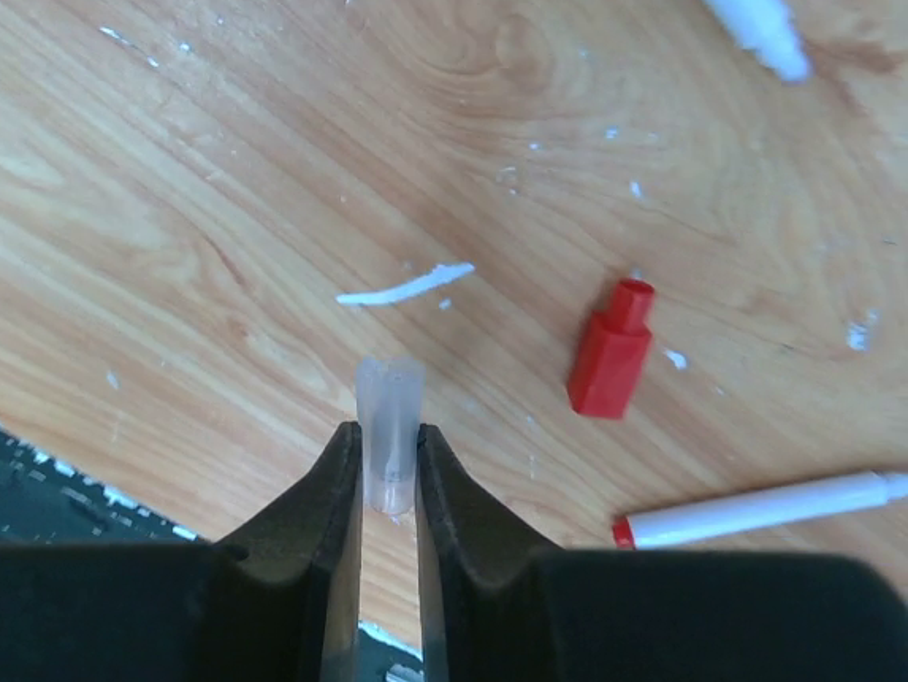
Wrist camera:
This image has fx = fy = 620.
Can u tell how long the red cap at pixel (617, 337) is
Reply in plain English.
About 3.4 centimeters.
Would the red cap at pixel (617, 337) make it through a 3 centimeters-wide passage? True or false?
true
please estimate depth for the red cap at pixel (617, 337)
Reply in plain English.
Depth: 14.2 centimeters.
